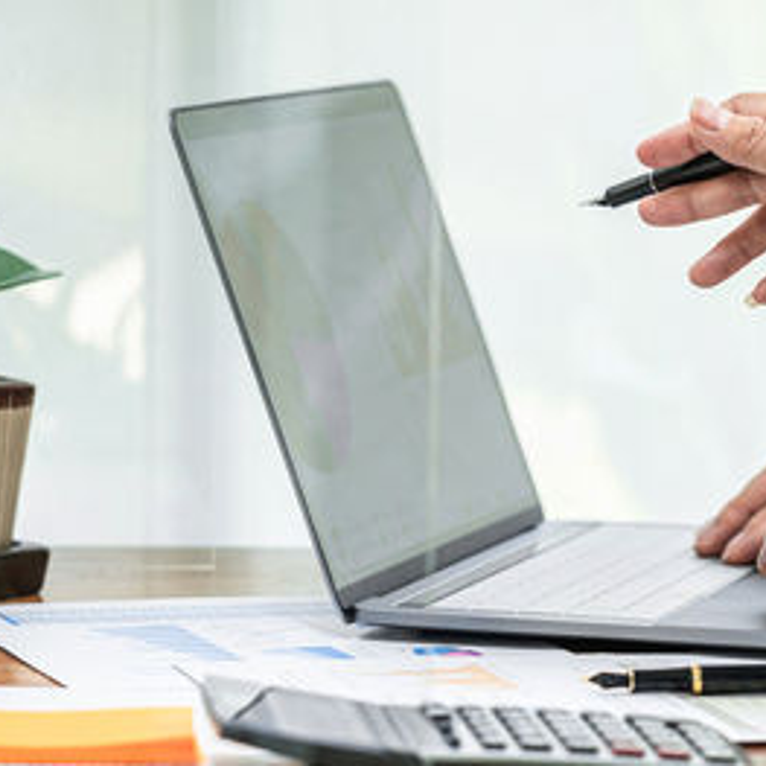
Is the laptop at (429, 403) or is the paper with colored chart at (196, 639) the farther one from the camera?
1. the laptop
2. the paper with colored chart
1
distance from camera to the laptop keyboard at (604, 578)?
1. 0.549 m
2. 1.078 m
2
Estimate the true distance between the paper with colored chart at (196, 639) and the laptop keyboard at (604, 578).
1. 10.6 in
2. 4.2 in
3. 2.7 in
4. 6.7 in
4
